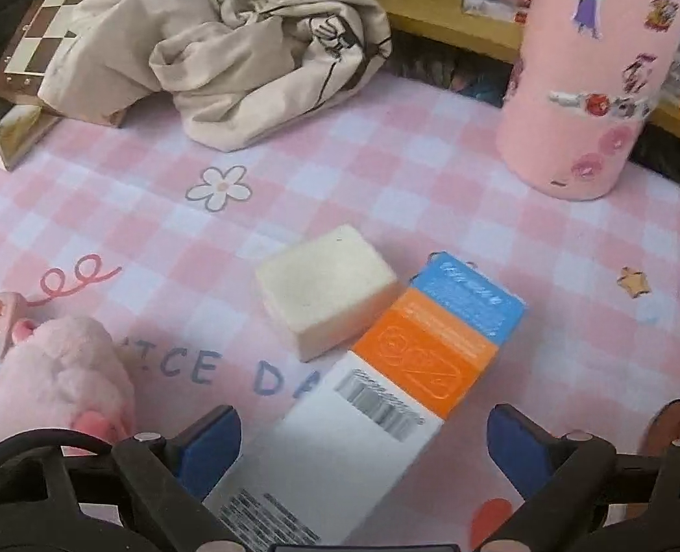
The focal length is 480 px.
Prompt: Please tell me the depth of the point at column 667, row 181 as seen from the camera. Measure in cm. Return JSON.
Response: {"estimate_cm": 28.5}

Prompt: what is distance of the point at column 292, row 264 to the camera
Measure in cm. Return JSON.
Response: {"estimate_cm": 21.5}

Prompt: Tell me if the point at column 385, row 92 is nearer to the camera than 20 centimeters. Return JSON.
Response: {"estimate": false}

Prompt: I'd like the distance from the camera to the point at column 144, row 290. Measure in cm. Return JSON.
Response: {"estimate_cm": 24.3}

